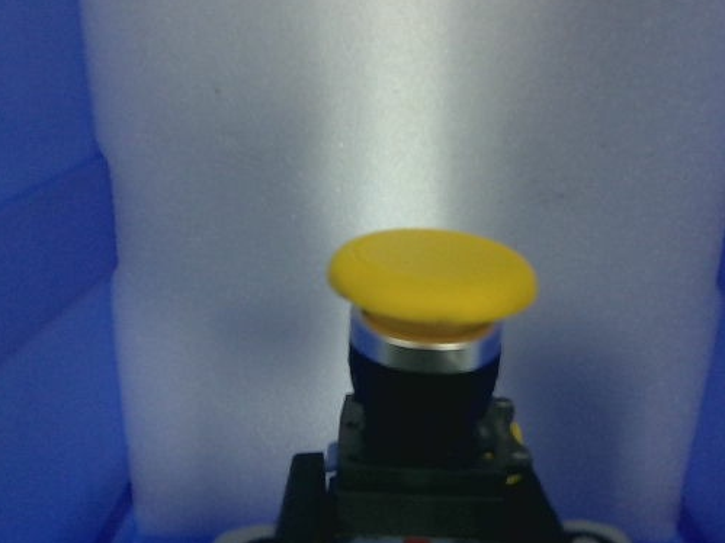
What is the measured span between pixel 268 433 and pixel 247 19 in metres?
0.123

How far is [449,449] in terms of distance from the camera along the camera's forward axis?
0.130m

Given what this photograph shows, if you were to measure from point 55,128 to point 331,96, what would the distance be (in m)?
0.069

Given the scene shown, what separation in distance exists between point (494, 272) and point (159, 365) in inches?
4.60

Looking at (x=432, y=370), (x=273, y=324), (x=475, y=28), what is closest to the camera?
(x=432, y=370)

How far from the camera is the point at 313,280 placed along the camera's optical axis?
0.639 feet

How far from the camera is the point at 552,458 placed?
0.696 feet

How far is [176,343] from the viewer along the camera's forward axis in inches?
7.98

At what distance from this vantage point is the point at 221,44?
6.81 inches

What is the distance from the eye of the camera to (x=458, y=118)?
0.583 ft

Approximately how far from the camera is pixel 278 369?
205mm

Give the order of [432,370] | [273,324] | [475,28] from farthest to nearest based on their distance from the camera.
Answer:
[273,324] > [475,28] > [432,370]

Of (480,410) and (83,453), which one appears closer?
(480,410)

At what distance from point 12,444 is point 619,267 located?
0.160m

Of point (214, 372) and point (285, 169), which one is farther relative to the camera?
point (214, 372)

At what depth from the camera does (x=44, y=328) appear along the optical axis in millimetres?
161

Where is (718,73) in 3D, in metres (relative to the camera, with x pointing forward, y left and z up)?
(0.171, -0.091, 0.051)

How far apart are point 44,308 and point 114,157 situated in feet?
0.157

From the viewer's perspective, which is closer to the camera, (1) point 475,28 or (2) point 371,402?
(2) point 371,402

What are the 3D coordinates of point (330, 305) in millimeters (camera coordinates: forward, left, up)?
(197, 9, -10)

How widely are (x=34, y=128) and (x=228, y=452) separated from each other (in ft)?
0.377

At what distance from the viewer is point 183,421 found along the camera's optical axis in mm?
212

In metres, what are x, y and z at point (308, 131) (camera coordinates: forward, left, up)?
(0.180, 0.014, 0.038)
